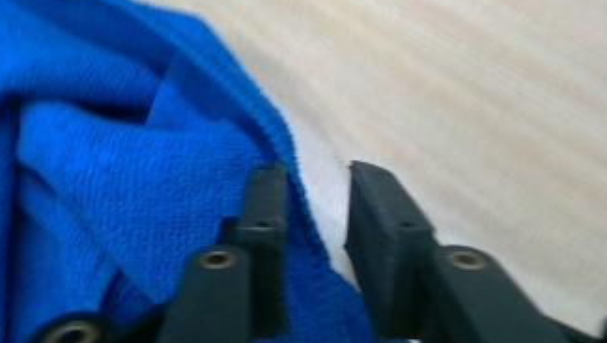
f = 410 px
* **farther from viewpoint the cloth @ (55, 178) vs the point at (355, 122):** point at (355, 122)
